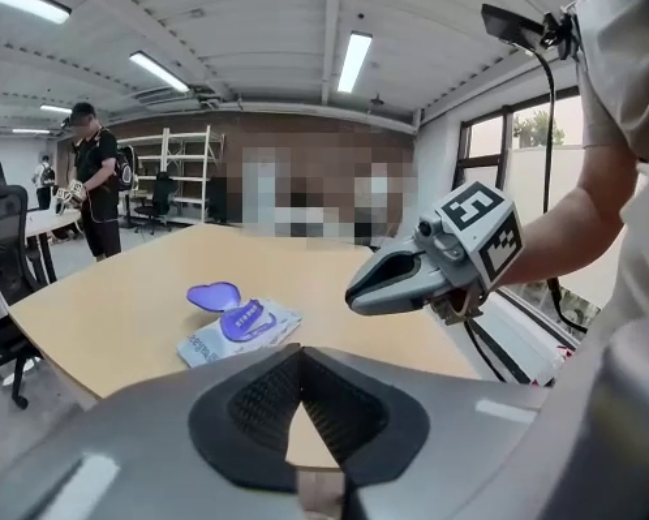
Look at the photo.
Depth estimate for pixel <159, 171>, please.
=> I'd estimate 321.3 centimetres.
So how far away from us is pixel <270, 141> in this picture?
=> About 363.3 centimetres.
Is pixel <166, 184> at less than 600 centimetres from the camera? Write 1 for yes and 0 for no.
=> 1
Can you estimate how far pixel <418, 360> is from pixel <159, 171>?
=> I get 520.8 centimetres.
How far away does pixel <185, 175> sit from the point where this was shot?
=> Roughly 364.6 centimetres.
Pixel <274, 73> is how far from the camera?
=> Depth: 245.8 centimetres.
